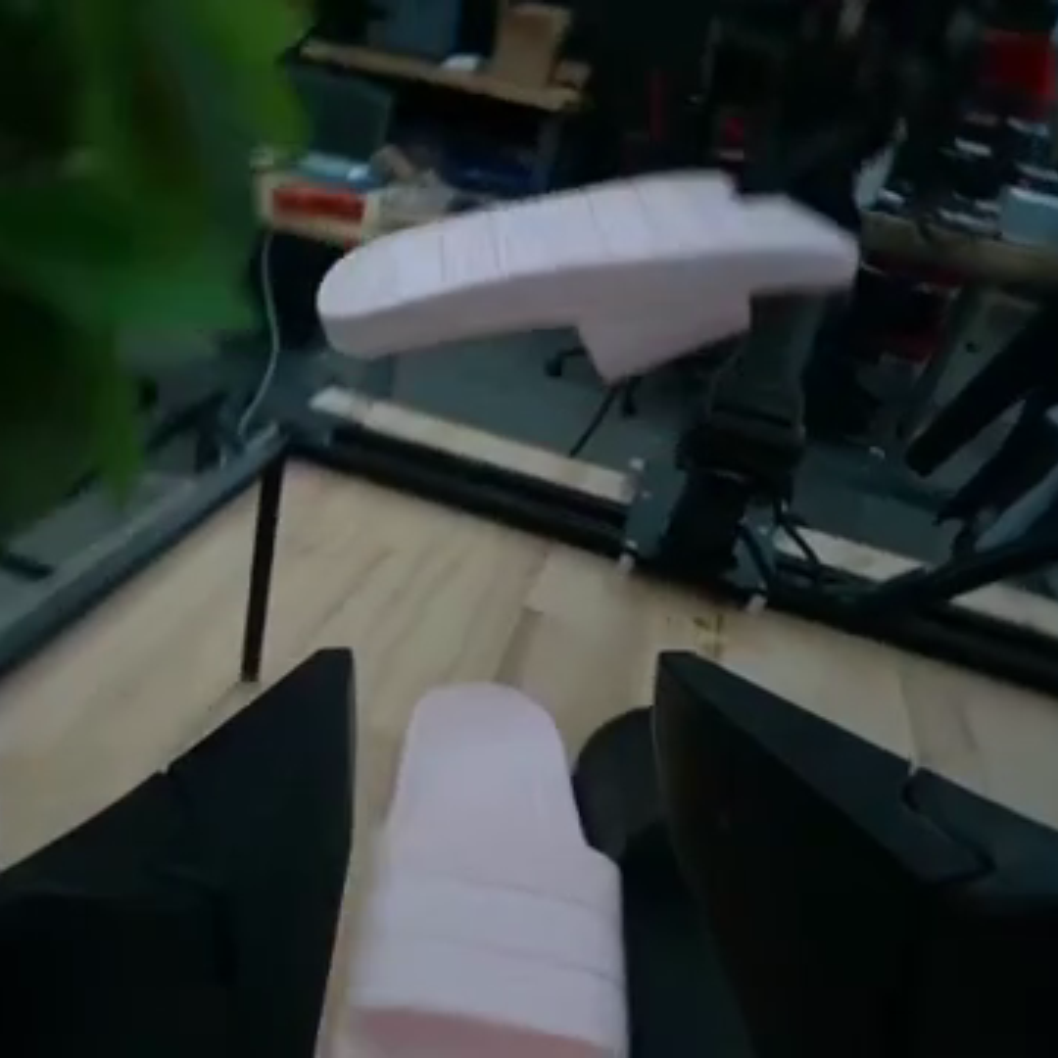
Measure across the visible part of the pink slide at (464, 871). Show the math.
Actual size ≈ 9.0 cm
Edge pixels: (377, 871), (615, 871)
Size in pixels = 615 - 377 = 238 px
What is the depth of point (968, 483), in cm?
223.9
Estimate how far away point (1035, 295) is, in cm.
220.8
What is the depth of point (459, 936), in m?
0.321
